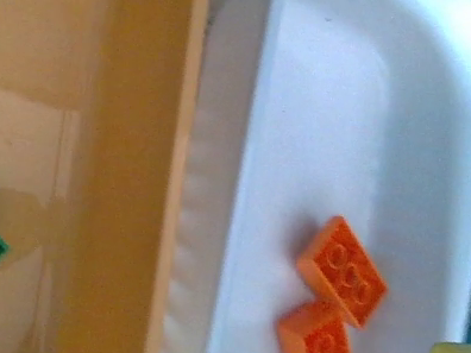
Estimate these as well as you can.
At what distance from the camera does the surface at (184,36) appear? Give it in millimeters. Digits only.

150

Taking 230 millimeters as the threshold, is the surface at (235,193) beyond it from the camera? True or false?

false

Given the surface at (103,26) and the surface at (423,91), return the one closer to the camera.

surface at (103,26)

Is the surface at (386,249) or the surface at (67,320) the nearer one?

surface at (67,320)

